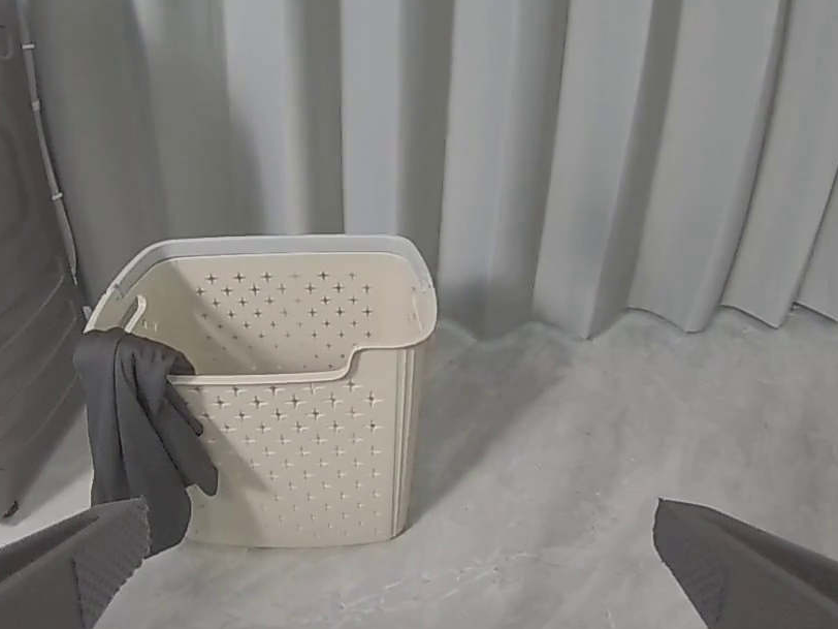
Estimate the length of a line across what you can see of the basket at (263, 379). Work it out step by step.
True span: about 41.5 cm
Edges: (260, 239), (267, 547)
Span in pixels = sqrt((267 - 260)^2 + (547 - 239)^2) = 308 px
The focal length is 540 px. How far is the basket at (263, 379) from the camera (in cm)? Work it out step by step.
Distance = focal length * true span / span in pixels = 540 * 41.5 / 308 = 72.8 cm
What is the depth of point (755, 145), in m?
0.875
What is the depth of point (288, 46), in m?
0.821
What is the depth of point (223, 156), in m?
0.975
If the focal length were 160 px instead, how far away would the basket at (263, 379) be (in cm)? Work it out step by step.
Distance = focal length * true span / span in pixels = 160 * 41.5 / 308 = 21.6 cm
